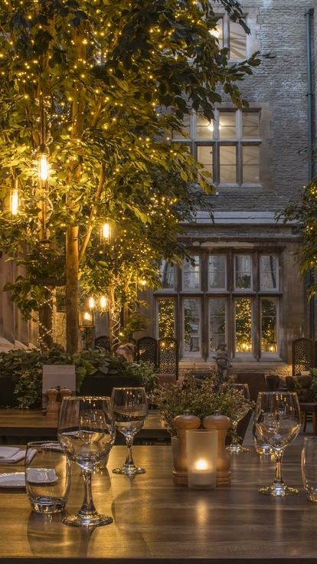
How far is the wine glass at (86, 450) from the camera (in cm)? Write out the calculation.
Edges: (86, 396), (86, 527)
Real size: about 25.3 cm
Size in the image = 527 - 396 = 131 px
Focal length: about 810 px
Depth = focal length * real size / size in the image = 810 * 25.3 / 131 = 156.4 cm
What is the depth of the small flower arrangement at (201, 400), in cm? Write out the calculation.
Edges: (151, 400), (250, 405)
Real size: about 26.5 cm
Size in the image = sqrt((250 - 151)^2 + (405 - 400)^2) = 99 px
Depth = focal length * real size / size in the image = 810 * 26.5 / 99 = 216.8 cm
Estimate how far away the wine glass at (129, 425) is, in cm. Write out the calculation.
Edges: (129, 387), (131, 475)
Real size: about 24.3 cm
Size in the image = sqrt((131 - 129)^2 + (475 - 387)^2) = 88 px
Depth = focal length * real size / size in the image = 810 * 24.3 / 88 = 223.7 cm
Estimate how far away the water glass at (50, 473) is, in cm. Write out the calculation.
Edges: (47, 441), (47, 513)
Real size: about 14.9 cm
Size in the image = 513 - 441 = 72 px
Depth = focal length * real size / size in the image = 810 * 14.9 / 72 = 167.6 cm
